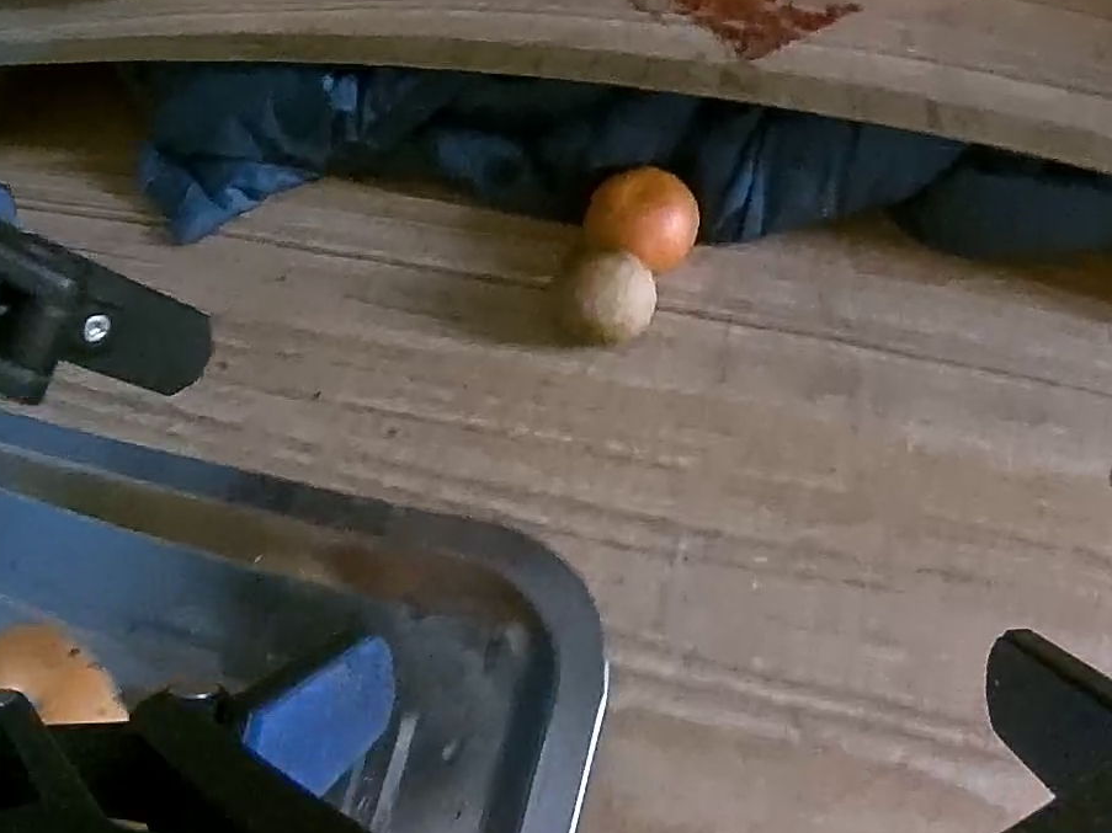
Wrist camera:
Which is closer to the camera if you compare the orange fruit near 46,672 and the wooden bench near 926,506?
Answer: The orange fruit
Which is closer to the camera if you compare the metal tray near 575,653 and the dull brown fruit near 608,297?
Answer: The metal tray
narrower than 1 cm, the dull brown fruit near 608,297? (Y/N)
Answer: N
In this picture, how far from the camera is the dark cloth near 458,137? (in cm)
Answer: 26.7 cm
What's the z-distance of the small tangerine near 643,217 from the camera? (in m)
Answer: 0.248 m
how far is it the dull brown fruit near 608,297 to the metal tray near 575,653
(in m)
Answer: 0.092 m
